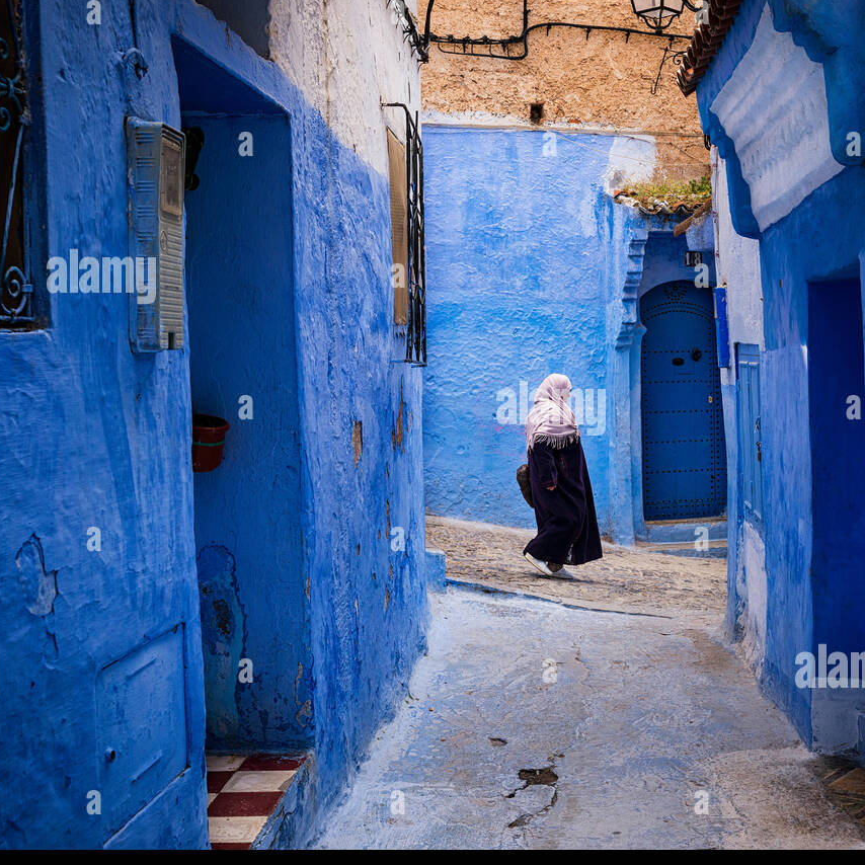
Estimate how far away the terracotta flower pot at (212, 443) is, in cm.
383.4
